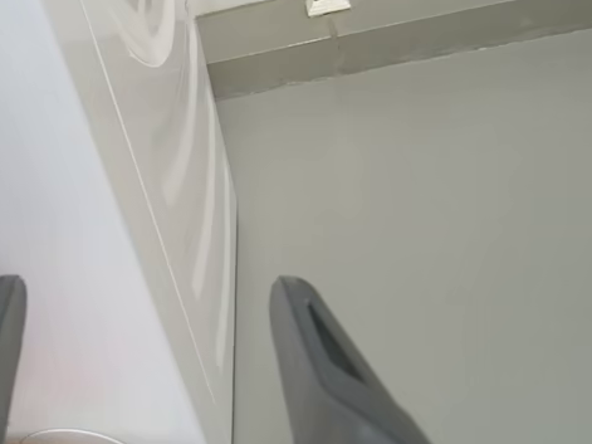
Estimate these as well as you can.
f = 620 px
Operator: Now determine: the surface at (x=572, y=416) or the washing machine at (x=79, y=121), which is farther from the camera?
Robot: surface at (x=572, y=416)
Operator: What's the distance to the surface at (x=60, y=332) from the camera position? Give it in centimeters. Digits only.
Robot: 39.2
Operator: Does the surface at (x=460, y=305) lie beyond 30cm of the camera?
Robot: yes
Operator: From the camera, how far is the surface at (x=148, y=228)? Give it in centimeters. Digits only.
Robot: 38.7
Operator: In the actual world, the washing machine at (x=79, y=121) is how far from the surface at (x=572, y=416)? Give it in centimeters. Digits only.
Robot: 49.5
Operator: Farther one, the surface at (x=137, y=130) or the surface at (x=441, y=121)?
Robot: surface at (x=441, y=121)
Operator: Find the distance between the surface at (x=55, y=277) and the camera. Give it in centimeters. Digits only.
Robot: 36.1
